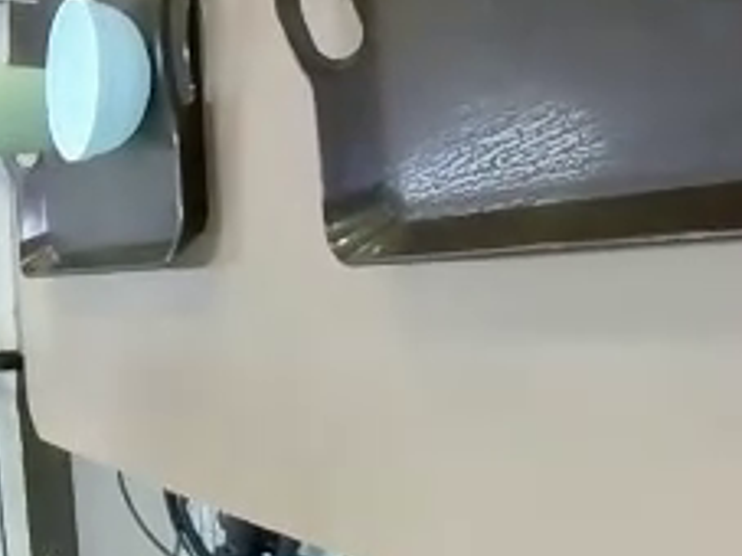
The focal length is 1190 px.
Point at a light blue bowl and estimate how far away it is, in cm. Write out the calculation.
Location: (99, 70)
Edge pixels: (99, 1), (99, 155)
Apparent size = 155 - 1 = 154 px
Actual size: about 10.4 cm
Depth = focal length * actual size / apparent size = 1190 * 10.4 / 154 = 80.4 cm
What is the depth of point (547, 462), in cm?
48.1
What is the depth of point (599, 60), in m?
0.433
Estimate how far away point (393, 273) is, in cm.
56.7
